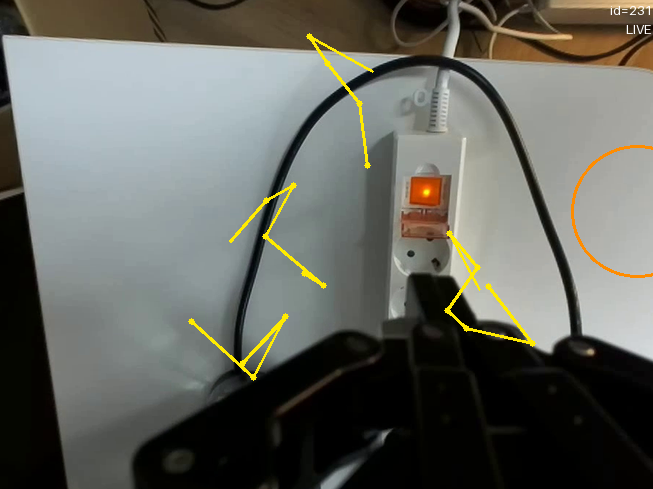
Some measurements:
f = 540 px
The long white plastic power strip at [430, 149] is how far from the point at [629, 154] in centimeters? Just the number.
15.1
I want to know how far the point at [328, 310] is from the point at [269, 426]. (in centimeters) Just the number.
36.3
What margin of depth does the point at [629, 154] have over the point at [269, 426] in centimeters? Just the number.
29.2
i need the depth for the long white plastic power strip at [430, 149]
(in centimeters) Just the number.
36.4
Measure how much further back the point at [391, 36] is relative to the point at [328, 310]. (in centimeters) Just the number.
60.9
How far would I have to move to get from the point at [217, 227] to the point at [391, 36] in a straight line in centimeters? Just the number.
76.8
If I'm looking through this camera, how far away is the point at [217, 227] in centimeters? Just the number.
44.7
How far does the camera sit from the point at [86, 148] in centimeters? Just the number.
44.5
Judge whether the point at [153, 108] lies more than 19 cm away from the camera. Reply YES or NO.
YES
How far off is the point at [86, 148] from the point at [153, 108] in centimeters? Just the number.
7.0
